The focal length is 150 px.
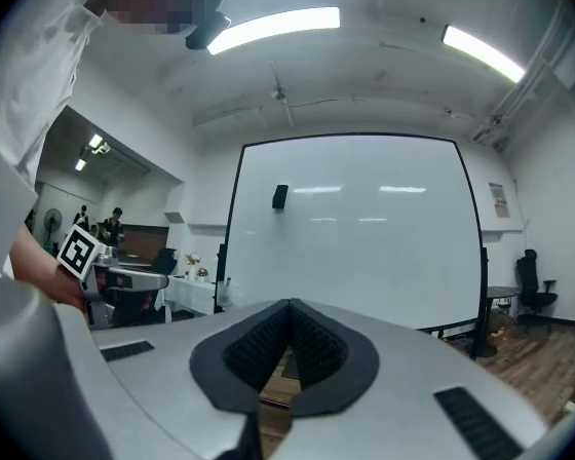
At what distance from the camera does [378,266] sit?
0.55 metres

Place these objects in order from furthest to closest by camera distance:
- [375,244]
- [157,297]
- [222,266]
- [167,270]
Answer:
[167,270] > [157,297] > [222,266] > [375,244]

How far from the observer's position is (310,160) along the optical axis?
2.308 ft

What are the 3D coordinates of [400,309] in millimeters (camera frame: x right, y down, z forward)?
(432, 312, 491)

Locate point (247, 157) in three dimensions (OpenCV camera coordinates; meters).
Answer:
(-0.221, -0.401, 0.806)

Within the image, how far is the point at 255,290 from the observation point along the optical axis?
65.6 centimetres

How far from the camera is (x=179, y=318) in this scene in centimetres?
196.3

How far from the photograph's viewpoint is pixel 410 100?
1.36 m

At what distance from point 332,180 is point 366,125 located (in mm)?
2052

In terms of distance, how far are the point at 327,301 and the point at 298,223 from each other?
335mm

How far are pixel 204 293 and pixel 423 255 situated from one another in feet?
5.42

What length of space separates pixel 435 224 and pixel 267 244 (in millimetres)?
728

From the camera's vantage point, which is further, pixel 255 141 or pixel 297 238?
pixel 255 141

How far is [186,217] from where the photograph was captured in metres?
2.31

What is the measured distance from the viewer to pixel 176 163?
6.804 ft

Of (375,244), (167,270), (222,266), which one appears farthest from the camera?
(167,270)

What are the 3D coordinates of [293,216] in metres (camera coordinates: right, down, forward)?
(0.024, -0.060, 0.672)

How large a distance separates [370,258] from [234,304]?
1.997ft

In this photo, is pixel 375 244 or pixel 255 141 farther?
pixel 255 141

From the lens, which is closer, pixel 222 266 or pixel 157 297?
pixel 222 266

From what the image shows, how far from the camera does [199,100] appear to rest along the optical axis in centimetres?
187.3

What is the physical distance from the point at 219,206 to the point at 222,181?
0.43m

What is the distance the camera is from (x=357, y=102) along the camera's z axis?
1617 mm
